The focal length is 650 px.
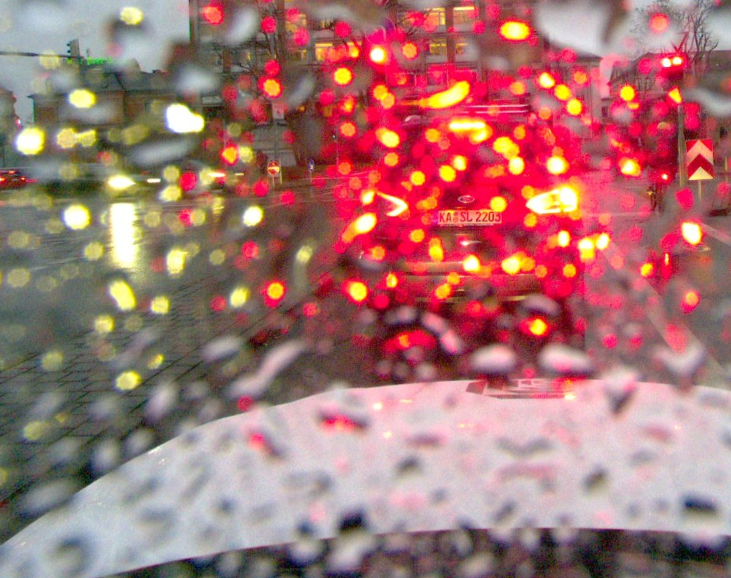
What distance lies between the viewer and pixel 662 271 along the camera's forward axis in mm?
11650

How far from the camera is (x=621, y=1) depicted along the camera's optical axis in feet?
44.4

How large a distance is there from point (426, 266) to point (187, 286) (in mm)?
3047

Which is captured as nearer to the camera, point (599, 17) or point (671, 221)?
point (671, 221)

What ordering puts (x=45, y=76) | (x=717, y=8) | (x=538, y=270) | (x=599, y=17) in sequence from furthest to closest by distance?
(x=45, y=76), (x=599, y=17), (x=717, y=8), (x=538, y=270)

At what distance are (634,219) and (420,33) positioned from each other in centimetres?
554

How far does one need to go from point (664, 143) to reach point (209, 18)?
7771 centimetres

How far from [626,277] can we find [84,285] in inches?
343

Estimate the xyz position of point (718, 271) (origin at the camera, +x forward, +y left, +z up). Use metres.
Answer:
(11.27, -6.53, 0.16)

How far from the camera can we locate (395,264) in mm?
4941

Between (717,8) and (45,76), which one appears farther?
(45,76)

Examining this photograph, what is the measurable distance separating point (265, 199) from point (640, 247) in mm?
20955

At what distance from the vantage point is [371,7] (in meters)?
12.1

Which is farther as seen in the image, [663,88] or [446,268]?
[663,88]

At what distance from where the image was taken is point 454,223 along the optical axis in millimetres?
4802

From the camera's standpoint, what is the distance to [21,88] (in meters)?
56.5

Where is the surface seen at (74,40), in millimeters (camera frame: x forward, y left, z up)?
(27520, 11337, 9810)

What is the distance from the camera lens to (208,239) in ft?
98.4

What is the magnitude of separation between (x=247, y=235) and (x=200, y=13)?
59.4 meters

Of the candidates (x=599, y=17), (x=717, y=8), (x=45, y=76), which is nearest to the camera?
(x=717, y=8)

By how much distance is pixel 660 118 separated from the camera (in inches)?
444

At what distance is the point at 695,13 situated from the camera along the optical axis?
12962 millimetres

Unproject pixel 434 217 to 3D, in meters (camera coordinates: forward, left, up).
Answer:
(4.85, -0.52, 0.50)
